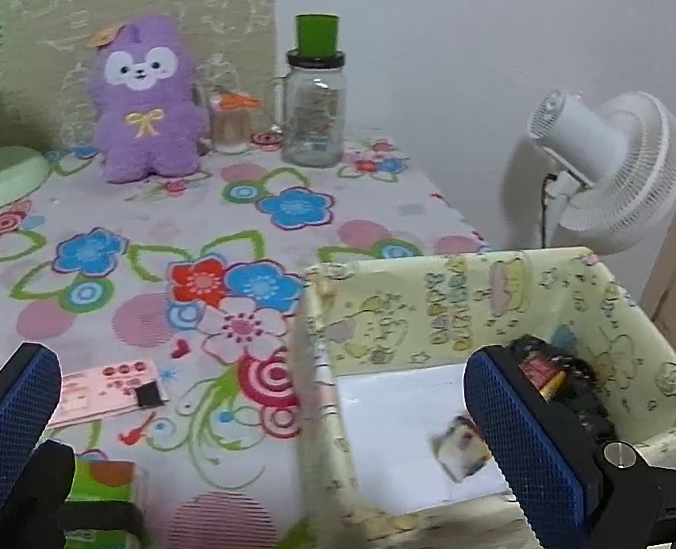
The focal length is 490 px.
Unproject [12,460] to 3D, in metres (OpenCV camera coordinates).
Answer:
(-0.062, 0.040, 0.076)

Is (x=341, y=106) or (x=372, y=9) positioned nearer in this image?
(x=341, y=106)

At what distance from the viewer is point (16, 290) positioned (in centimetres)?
36.5

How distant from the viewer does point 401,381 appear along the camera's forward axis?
31.8cm

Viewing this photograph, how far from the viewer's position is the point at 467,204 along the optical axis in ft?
2.935

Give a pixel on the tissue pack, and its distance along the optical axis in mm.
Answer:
[99,524], 201 mm

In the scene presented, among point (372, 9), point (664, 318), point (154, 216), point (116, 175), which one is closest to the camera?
point (154, 216)

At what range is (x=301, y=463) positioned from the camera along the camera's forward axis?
272 millimetres

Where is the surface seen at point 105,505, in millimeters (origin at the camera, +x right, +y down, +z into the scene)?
(-112, 123, 210)

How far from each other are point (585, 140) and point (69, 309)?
0.715 meters

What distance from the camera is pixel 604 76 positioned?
81.4 centimetres

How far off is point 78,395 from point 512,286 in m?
0.286

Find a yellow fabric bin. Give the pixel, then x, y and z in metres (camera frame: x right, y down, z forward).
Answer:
(464, 309), at (0.079, 0.023, 0.298)

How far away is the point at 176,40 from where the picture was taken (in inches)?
21.56

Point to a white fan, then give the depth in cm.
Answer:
(611,166), 68.3 cm

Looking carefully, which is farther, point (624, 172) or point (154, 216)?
point (624, 172)

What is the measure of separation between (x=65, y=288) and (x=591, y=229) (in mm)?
721

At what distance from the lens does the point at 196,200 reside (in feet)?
1.692

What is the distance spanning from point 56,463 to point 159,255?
1.154ft

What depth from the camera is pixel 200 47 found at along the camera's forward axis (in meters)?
0.603
